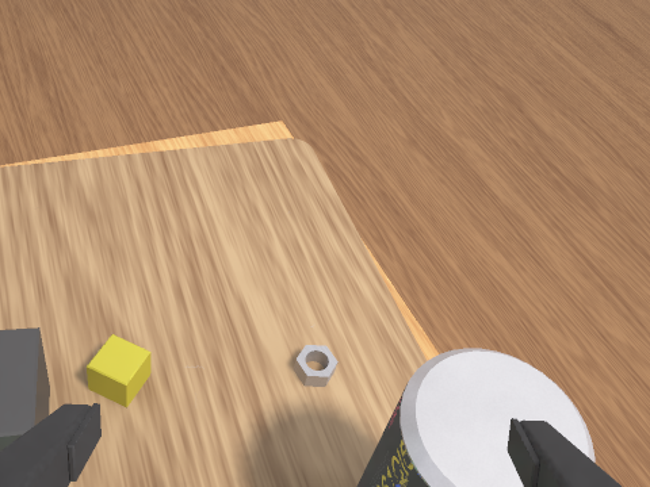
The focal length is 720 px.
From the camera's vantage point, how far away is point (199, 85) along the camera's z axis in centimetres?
182.6

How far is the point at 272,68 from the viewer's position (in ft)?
6.363

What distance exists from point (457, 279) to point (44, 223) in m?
1.197

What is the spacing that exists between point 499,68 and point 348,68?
479 mm

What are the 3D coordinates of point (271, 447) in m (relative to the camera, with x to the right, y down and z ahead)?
(-0.026, 0.099, 0.347)

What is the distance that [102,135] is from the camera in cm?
162.9

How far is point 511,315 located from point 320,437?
3.908 ft

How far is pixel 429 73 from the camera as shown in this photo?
81.29 inches

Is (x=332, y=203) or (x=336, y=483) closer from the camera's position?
(x=336, y=483)

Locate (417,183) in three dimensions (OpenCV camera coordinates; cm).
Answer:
(22.1, -14.4, 171.8)

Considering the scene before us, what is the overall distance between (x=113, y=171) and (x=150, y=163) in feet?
0.083

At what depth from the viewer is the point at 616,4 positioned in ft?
8.583

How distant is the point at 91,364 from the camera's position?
1.099ft

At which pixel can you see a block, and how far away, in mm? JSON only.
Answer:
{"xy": [118, 369], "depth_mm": 336}

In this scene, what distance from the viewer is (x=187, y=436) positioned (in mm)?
343

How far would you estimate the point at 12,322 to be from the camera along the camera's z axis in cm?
36.7

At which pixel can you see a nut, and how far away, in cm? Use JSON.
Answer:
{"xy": [310, 374], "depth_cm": 36.7}
